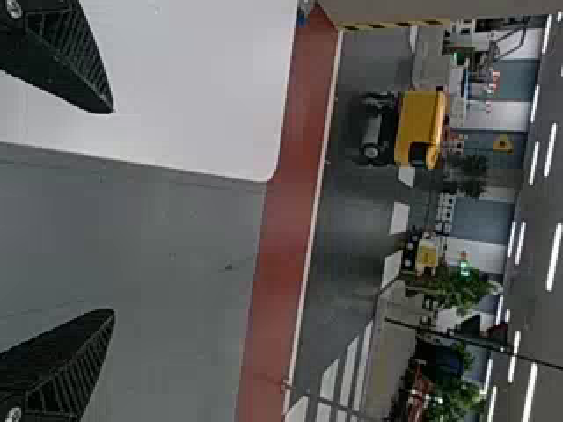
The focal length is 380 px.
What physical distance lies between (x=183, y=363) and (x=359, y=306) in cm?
375.1

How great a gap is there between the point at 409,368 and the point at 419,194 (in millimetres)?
5835

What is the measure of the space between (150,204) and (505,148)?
3309 mm

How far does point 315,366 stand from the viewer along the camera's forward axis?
3781mm

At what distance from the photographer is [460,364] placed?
1171.1cm

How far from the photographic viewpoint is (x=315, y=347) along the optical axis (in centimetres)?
369.0

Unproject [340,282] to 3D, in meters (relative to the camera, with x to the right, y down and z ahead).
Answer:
(0.626, 0.764, 4.132)

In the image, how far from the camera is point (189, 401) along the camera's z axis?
1.892 meters

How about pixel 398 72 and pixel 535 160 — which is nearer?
pixel 398 72

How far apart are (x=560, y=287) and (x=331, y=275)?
507.8 centimetres

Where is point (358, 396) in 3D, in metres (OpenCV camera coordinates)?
(1.135, 2.772, 5.738)

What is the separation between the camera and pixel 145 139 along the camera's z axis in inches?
13.10

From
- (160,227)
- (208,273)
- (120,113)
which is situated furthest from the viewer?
(208,273)

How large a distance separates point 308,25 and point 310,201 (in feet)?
4.149

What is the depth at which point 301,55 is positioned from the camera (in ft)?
8.188

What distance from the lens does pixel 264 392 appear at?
277.2 centimetres

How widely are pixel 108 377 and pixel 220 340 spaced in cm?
75.4

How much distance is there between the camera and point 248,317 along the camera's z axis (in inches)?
94.86

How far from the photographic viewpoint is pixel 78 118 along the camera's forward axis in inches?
10.76

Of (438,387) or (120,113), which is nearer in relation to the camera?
(120,113)

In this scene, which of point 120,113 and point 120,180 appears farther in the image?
point 120,180

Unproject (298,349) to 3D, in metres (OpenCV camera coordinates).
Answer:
(0.138, 1.178, 3.268)

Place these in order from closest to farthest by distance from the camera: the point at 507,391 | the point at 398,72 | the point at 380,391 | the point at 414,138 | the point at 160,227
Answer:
1. the point at 160,227
2. the point at 414,138
3. the point at 398,72
4. the point at 380,391
5. the point at 507,391
